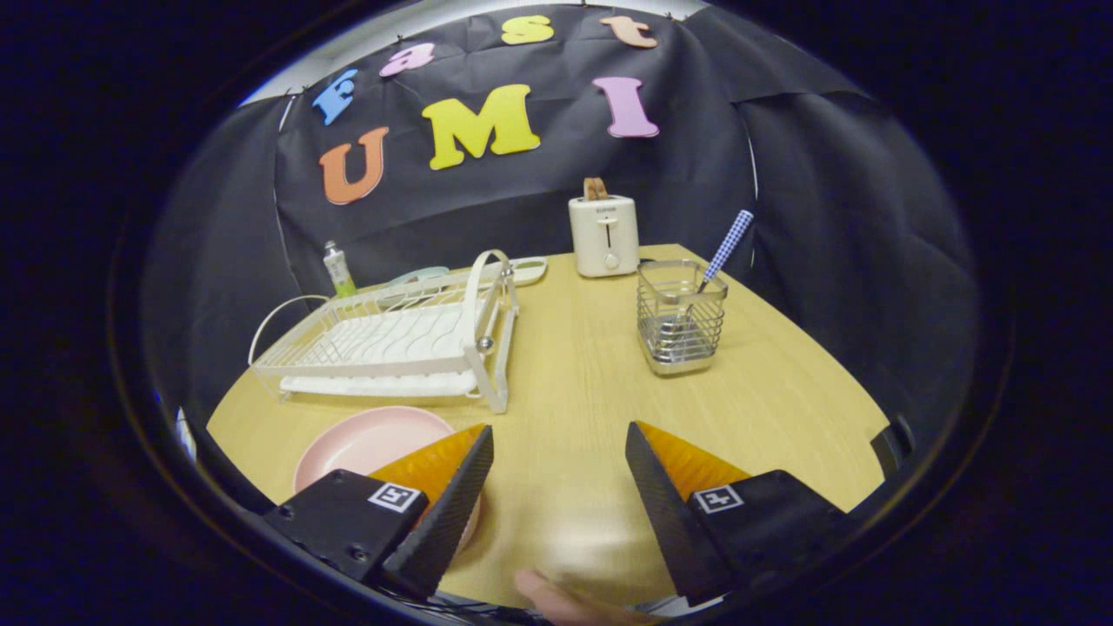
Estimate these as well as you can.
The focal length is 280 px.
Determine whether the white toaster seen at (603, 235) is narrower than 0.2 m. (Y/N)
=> Y
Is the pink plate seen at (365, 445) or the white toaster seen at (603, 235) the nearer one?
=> The pink plate is closer to the camera.
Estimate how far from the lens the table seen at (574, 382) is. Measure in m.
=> 0.279 m or so.
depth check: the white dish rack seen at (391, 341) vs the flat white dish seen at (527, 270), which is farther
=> The flat white dish is further.
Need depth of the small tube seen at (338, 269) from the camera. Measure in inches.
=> The small tube seen at (338, 269) sits about 20.0 in away.
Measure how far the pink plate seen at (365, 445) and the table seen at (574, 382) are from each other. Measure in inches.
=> Roughly 9.2 in in a straight line.
